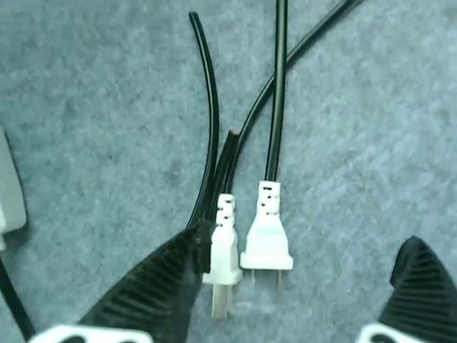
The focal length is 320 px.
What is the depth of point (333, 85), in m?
0.16
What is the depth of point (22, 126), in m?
0.15
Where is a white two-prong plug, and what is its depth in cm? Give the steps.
Pixel: (224, 275)
Edge pixels: (214, 317), (234, 213)
Size in pixels = √((234 - 214)² + (317 - 213)²) = 106 px
True size ≈ 4.9 cm
Depth = focal length · true size / size in pixels = 320 · 4.9 / 106 = 14.8 cm
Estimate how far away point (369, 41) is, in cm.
16.0
